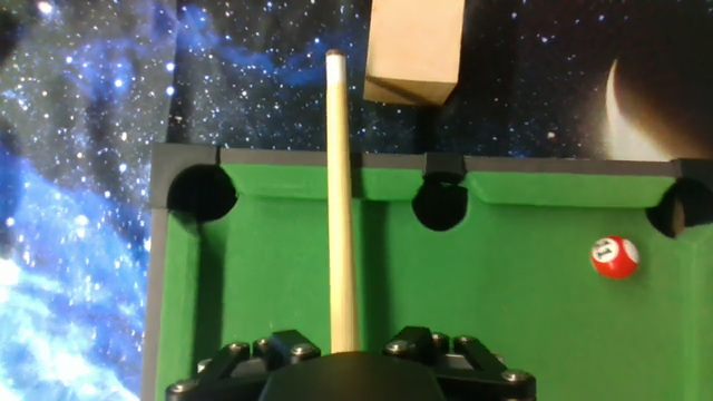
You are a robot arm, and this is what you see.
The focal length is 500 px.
### Measure how far the spot at pixel (224, 316) and the cue stick at (342, 201) are from each other. Use m. No need to be exact. Tell me briefly.
Approximately 0.12 m.

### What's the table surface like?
It's green, like the playing surface of a pool table.

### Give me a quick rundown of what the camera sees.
A black gripper at the bottom edge is lined up with a pale wooden stick that extends over a small green pool table. A red and white ball sits near the right-hand pocket, and a light brown block is beyond the table's top rail. The background is a space-themed print with stars and a bright crescent.

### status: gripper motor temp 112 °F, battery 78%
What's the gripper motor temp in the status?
112 °F

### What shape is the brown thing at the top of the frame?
It's a rectangular block.

### Which is further into the scene, the cue stick at (342, 201) or the spot at pixel (281, 201)? Tell me briefly.
The spot at pixel (281, 201), it's more distant.

